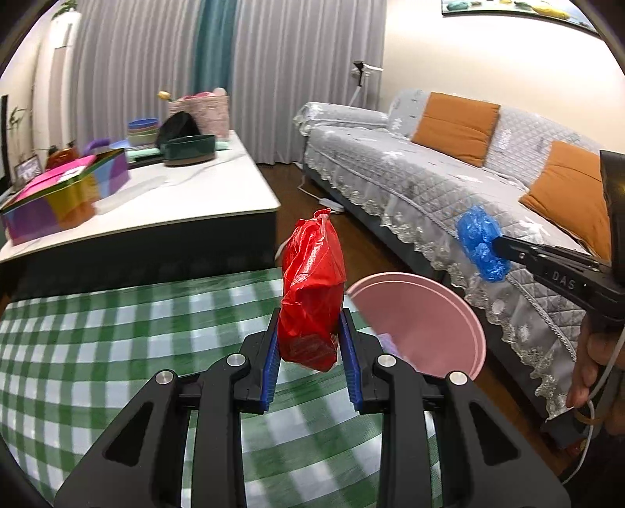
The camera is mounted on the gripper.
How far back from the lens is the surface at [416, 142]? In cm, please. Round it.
128 centimeters
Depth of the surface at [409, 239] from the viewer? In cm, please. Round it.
78 centimeters
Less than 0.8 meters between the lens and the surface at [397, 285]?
yes
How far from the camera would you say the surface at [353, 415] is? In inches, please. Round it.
7 inches
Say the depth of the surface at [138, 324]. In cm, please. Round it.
24 centimeters
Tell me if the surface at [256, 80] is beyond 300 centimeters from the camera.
no
